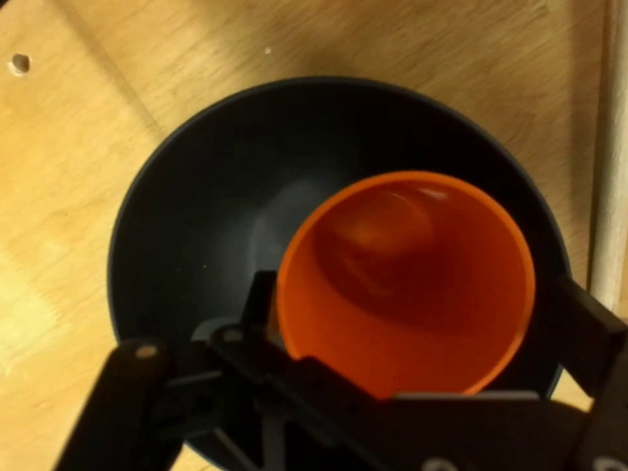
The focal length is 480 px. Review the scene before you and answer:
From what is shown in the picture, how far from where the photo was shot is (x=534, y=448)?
0.273 ft

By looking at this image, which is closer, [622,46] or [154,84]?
[622,46]

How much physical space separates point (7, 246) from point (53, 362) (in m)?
0.077

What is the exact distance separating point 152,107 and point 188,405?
0.171 meters

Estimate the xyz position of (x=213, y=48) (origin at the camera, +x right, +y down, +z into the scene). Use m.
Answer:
(-0.047, -0.088, 0.226)

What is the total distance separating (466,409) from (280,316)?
65mm

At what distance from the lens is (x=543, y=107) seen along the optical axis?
0.206 metres

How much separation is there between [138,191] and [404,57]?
12.6 cm

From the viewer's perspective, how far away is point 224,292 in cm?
23.5

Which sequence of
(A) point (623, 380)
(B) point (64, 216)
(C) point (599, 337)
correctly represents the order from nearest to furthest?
(A) point (623, 380), (C) point (599, 337), (B) point (64, 216)

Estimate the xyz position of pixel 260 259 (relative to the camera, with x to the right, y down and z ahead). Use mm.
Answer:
(-27, 12, 242)

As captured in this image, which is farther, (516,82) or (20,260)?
(20,260)

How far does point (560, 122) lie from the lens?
0.207 meters

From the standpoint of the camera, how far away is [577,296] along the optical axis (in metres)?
0.138

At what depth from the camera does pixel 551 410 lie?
3.65 inches

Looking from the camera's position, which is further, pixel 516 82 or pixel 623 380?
pixel 516 82

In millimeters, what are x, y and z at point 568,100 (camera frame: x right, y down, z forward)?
(109, -58, 204)

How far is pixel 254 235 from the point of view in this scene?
23.7 cm

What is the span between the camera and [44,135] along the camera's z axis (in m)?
0.254

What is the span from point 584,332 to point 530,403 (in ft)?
0.162

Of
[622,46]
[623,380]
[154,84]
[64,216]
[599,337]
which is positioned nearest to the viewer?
[623,380]

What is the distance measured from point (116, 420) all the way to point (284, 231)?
0.157m

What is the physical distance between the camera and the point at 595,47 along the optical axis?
7.74 inches
